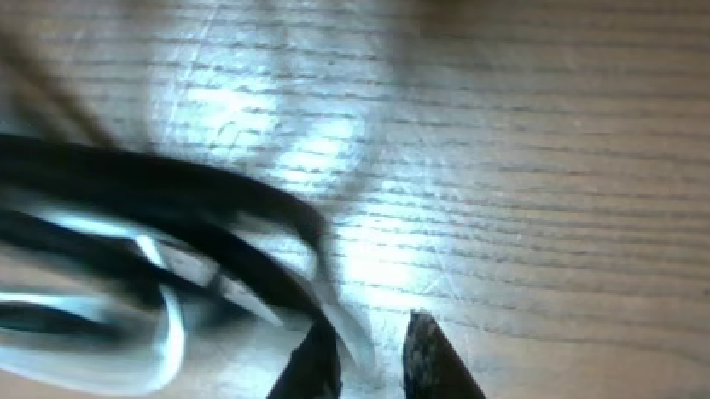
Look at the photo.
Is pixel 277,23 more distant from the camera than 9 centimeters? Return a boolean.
true
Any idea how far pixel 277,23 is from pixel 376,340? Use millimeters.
approx. 100 millimeters
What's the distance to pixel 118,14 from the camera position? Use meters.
approx. 0.127 meters
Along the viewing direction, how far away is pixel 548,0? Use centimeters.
approx. 11.8 centimeters
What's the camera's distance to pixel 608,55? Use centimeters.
approx. 12.3 centimeters
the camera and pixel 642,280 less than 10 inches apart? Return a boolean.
true
